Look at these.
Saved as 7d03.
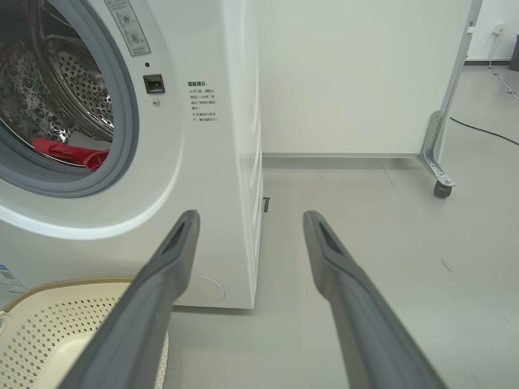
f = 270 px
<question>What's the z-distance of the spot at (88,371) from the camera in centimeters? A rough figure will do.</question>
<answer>Roughly 5cm.</answer>
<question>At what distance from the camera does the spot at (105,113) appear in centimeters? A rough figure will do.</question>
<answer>I'd say 67cm.</answer>
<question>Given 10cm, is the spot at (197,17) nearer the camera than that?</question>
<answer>Nope.</answer>
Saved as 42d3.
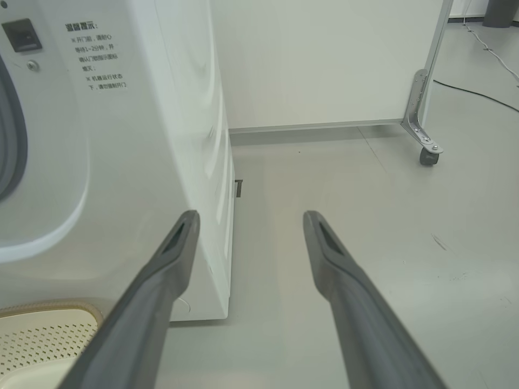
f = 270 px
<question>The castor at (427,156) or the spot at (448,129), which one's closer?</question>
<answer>The nearer one is the castor at (427,156).</answer>
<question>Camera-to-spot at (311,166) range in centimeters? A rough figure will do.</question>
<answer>It's roughly 81cm from the lens.</answer>
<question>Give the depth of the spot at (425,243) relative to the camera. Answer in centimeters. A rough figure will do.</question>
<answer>The spot at (425,243) sits about 58cm away.</answer>
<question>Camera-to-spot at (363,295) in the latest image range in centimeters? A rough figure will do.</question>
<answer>Depth: 7cm.</answer>
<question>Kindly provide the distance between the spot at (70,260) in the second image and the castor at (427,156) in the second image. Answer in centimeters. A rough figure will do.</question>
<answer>Approximately 86cm.</answer>
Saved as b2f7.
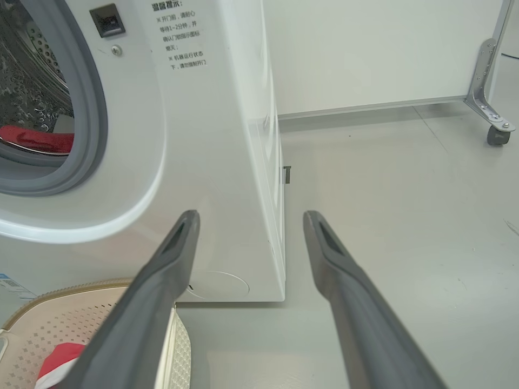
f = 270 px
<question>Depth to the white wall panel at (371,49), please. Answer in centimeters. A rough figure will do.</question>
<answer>Looks like 71cm.</answer>
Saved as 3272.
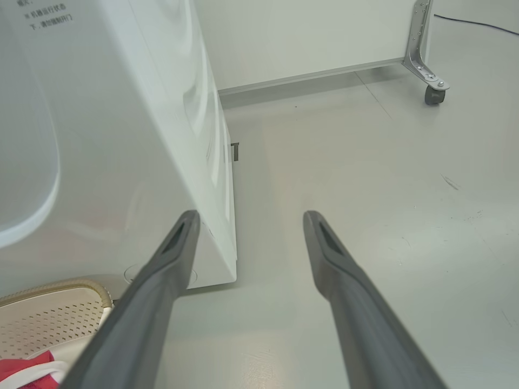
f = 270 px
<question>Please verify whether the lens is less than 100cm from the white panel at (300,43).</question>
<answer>Yep.</answer>
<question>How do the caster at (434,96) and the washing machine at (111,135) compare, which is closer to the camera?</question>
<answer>The washing machine is closer.</answer>
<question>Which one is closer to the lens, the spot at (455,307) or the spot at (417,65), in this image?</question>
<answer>Closer: the spot at (455,307)</answer>
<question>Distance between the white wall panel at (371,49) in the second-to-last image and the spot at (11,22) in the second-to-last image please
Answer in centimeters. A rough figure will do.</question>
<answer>~82cm</answer>
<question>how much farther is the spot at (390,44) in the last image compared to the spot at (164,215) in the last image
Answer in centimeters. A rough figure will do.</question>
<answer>47cm, approximately.</answer>
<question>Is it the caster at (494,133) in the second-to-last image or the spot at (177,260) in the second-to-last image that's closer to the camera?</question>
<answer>the spot at (177,260) in the second-to-last image</answer>
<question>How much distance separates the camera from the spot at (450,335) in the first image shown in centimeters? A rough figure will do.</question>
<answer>The spot at (450,335) in the first image shown sits about 50cm away.</answer>
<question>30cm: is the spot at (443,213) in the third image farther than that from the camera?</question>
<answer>Yep.</answer>
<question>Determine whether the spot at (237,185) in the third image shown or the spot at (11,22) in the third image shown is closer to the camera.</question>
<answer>The spot at (237,185) in the third image shown.</answer>
